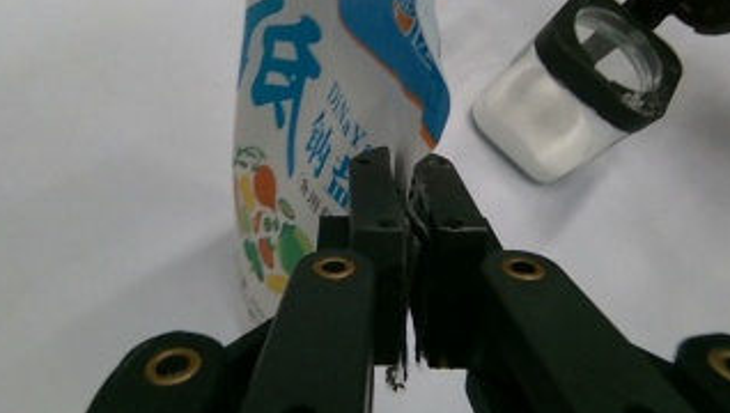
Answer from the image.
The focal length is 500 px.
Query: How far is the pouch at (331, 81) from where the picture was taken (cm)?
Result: approximately 12.0 centimetres
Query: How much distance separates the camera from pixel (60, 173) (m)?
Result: approximately 0.210 metres
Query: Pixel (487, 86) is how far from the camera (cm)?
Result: approximately 30.8 centimetres
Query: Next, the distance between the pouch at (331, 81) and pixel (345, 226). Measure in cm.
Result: approximately 4.2 centimetres
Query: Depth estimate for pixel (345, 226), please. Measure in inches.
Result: approximately 3.8 inches
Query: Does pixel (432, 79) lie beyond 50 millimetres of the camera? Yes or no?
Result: yes
